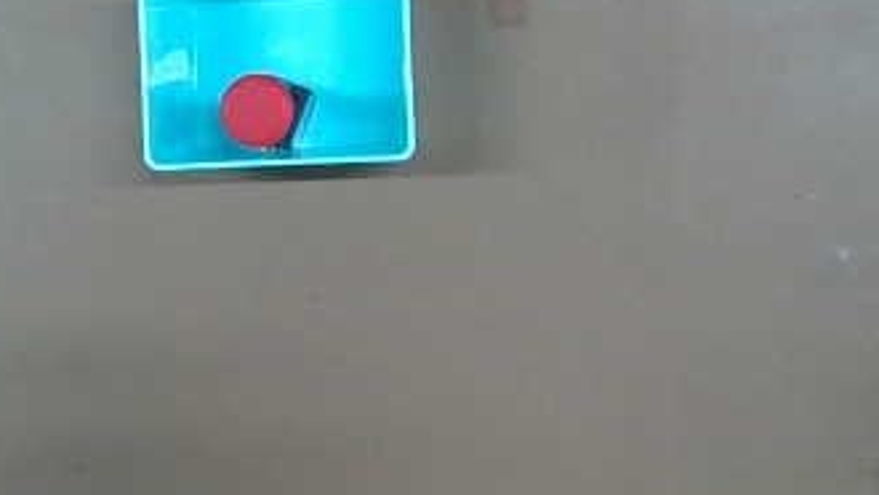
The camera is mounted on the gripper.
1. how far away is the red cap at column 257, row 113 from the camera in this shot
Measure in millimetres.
530 mm
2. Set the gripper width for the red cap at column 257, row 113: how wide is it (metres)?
0.037 m
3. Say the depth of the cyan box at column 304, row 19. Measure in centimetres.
61.2 cm
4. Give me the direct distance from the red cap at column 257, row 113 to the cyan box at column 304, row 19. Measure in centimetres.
10.1 cm
